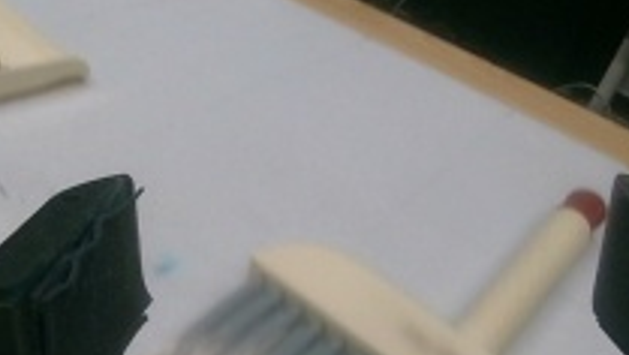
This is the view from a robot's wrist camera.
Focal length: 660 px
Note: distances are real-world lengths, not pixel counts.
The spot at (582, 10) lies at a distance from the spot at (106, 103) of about 156 cm.
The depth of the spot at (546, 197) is 36 cm.
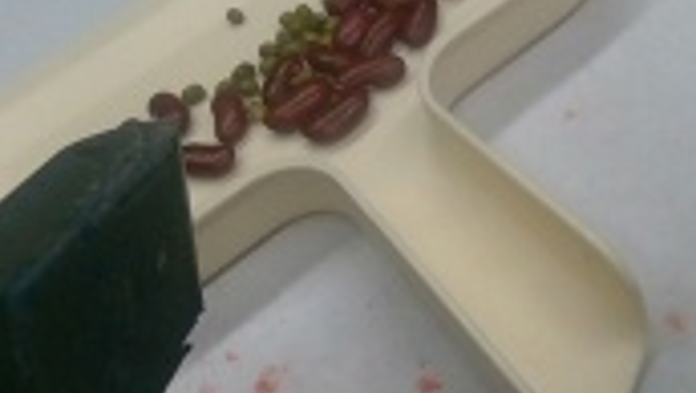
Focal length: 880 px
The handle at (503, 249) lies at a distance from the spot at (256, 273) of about 5 cm.
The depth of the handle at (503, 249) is 17 cm.
